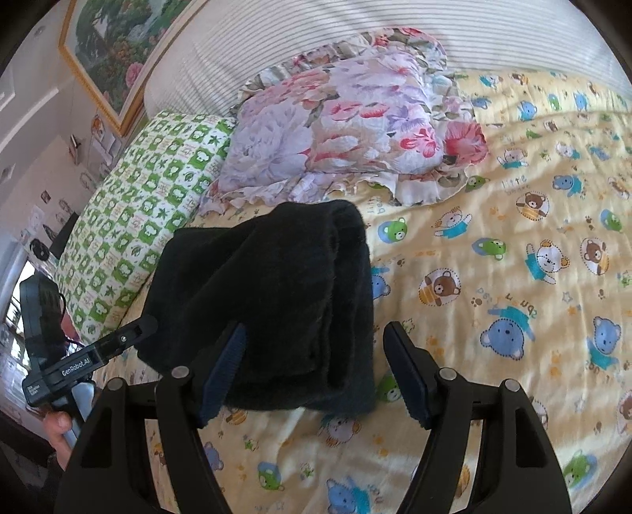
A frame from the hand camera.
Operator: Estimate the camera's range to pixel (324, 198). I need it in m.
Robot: It's 0.265 metres away.
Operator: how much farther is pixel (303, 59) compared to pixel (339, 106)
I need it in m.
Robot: Pixel (303, 59) is 0.073 metres farther back.
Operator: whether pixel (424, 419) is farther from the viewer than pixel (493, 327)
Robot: No.
